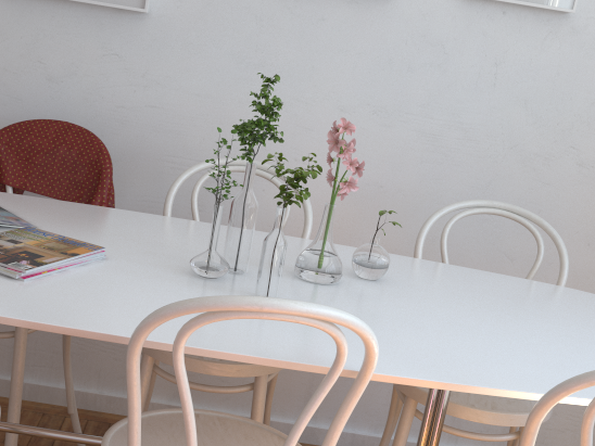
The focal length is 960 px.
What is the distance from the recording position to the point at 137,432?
1.52m

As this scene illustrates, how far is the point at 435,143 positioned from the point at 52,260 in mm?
1457

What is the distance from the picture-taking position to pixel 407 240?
2.98m

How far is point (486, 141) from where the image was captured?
2925 mm

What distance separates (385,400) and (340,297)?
120cm

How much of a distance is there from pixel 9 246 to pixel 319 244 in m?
0.64

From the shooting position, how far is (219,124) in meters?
2.87

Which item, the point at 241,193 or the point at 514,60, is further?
the point at 514,60

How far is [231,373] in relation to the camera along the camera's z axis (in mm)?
2219

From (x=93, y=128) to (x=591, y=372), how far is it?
183cm

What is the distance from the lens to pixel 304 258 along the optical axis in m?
2.05

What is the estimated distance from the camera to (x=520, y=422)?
2.24 meters

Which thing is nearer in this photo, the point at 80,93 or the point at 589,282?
the point at 80,93

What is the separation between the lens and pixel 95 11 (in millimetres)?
2789

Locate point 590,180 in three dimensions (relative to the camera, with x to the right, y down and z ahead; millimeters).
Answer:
(874, -125, 2965)

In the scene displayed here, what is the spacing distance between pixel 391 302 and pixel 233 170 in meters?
0.76

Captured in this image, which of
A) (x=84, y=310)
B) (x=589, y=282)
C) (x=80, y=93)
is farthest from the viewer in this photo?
(x=589, y=282)

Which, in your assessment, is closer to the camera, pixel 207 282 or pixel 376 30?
pixel 207 282

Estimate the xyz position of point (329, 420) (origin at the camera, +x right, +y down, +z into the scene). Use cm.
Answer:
(10, 64, 309)

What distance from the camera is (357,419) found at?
10.2 feet

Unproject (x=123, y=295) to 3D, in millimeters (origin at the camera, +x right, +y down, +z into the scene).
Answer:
(-317, 132, 1733)

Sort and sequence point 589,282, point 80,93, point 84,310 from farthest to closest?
point 589,282 → point 80,93 → point 84,310

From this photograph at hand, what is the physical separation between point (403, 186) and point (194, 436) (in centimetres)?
159
